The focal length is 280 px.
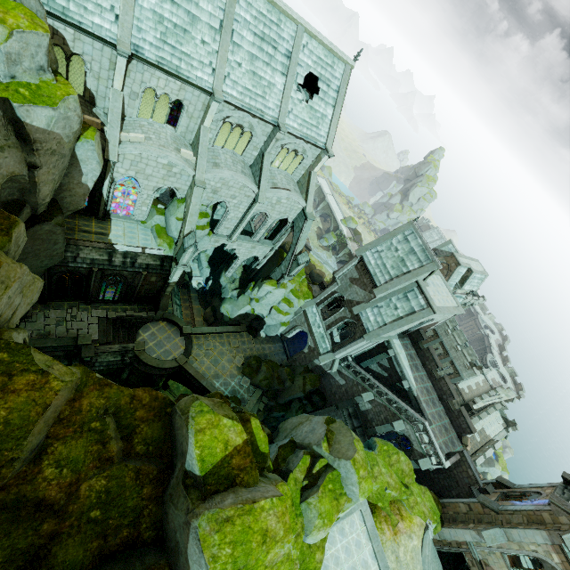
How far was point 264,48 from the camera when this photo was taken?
2188 cm

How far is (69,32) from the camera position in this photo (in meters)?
16.1

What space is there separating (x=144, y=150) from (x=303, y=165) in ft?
50.4

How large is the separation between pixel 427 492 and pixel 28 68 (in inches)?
1399

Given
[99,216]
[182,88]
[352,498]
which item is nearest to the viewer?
[352,498]

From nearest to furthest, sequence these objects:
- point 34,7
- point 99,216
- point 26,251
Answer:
point 34,7, point 26,251, point 99,216

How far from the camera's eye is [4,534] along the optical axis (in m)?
8.16

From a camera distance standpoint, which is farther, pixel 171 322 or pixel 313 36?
pixel 171 322

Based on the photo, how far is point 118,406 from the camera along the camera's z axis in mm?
11859

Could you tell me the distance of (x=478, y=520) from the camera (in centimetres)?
2156

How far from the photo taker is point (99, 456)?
10508 millimetres

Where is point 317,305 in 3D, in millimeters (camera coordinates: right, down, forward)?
(3999, 2575, 35062)

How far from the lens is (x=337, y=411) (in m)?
31.2

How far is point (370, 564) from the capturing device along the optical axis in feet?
55.7

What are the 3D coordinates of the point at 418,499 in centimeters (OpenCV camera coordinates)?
(1030, 1657, 2205)

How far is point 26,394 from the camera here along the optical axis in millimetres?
9906

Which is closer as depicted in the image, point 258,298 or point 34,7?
point 34,7

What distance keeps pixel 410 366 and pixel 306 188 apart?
21.6 meters

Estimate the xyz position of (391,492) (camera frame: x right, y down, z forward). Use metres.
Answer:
(7.73, 15.11, 20.70)

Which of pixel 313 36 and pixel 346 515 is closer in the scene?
pixel 346 515

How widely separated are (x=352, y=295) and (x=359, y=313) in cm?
238

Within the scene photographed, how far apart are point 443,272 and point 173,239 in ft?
132

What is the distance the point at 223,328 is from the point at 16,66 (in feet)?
89.4
